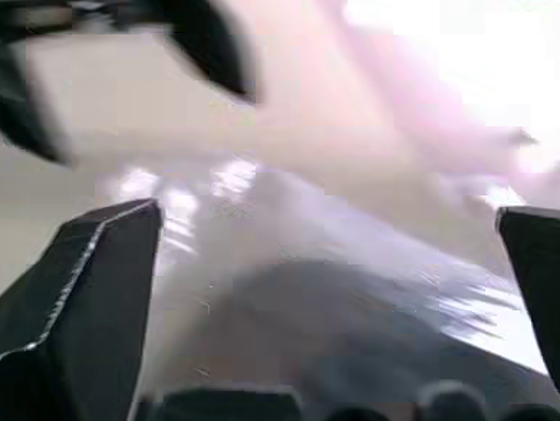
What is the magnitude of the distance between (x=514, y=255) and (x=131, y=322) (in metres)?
0.07

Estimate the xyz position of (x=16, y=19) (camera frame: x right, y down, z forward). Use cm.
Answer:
(-9.1, -6.6, 19.5)

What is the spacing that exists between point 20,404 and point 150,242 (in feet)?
0.13

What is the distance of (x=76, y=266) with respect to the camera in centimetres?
7.0

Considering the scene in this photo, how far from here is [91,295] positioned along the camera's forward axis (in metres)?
0.07

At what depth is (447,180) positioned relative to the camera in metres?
0.41

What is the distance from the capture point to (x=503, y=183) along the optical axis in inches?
16.36

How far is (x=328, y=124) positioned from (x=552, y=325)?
0.36m

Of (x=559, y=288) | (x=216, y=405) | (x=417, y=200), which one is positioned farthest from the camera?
(x=417, y=200)

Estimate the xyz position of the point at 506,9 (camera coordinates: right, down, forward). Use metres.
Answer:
(0.290, -0.258, 0.708)

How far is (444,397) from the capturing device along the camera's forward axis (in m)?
0.05

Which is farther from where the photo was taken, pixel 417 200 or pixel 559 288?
pixel 417 200

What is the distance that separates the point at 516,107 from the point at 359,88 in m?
0.15

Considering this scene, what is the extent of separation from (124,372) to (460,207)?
0.34m

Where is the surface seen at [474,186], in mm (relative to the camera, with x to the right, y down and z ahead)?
(142, -18, 408)

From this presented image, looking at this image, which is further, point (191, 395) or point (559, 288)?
point (559, 288)

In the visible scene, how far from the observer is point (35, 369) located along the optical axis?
0.200 feet

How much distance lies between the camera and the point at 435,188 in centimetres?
39.5

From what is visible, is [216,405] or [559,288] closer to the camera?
[216,405]

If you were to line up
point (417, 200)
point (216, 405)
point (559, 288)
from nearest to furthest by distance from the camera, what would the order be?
1. point (216, 405)
2. point (559, 288)
3. point (417, 200)

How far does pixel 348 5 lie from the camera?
63.0 cm

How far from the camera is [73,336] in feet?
0.21

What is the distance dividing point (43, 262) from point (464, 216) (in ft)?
1.12
